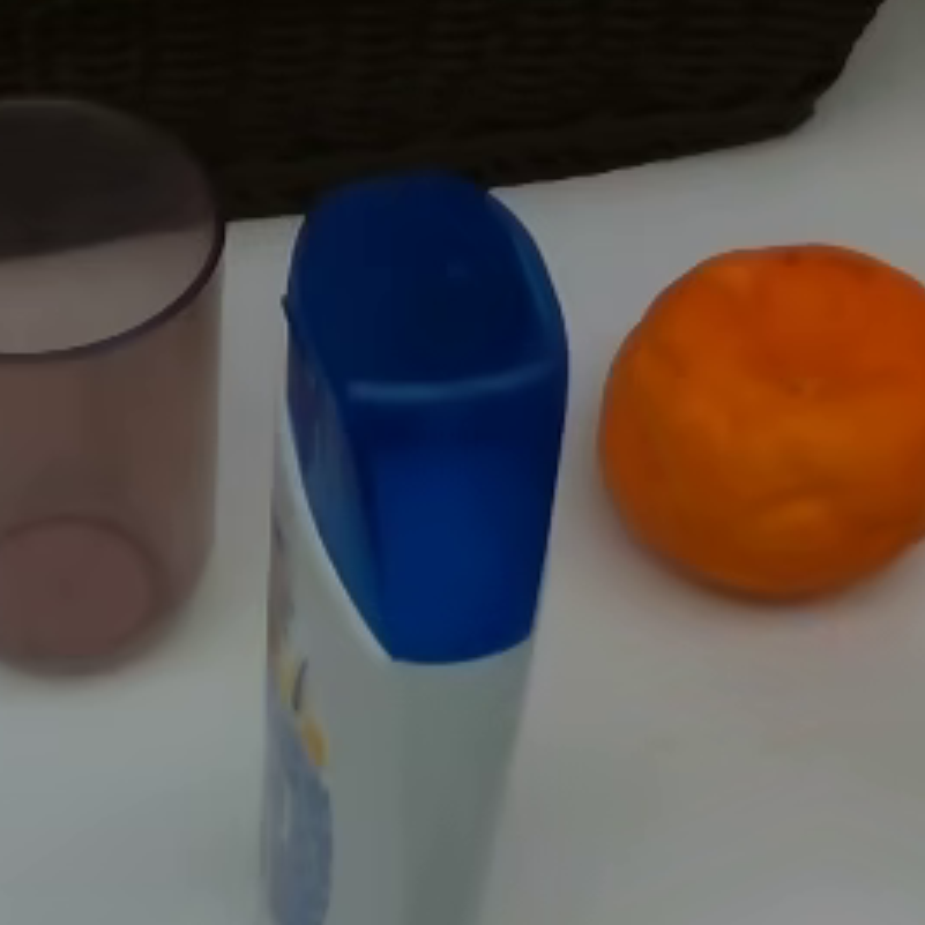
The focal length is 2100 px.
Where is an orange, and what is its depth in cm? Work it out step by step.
Pixel: (788, 413)
Edges: (788, 247), (788, 597)
Size in the image = 597 − 247 = 350 px
True size ≈ 7.3 cm
Depth = focal length × true size ÷ size in the image = 2100 × 7.3 ÷ 350 = 43.8 cm
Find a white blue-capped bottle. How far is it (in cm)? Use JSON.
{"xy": [427, 362], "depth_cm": 25.7}
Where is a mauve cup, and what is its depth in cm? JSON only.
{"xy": [25, 251], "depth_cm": 40.9}
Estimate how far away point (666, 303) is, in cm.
43.4
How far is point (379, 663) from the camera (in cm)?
27.8
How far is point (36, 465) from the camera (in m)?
0.378
